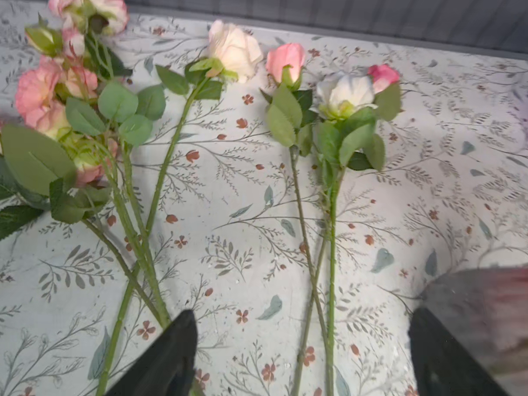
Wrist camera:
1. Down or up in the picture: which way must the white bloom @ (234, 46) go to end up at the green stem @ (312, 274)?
down
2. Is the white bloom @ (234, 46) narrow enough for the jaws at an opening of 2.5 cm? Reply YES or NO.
NO
